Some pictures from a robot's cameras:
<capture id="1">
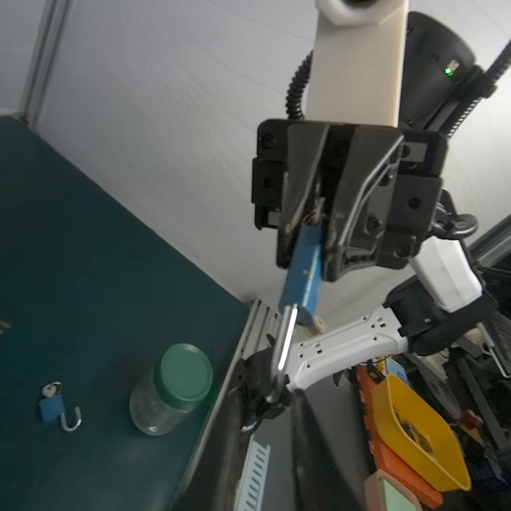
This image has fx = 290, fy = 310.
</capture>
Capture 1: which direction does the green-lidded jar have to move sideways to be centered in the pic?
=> Right
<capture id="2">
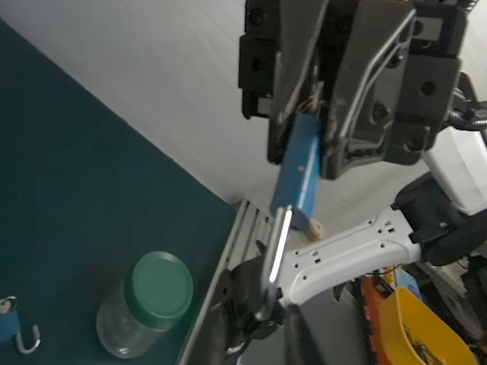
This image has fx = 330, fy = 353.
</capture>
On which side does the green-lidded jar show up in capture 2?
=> Left
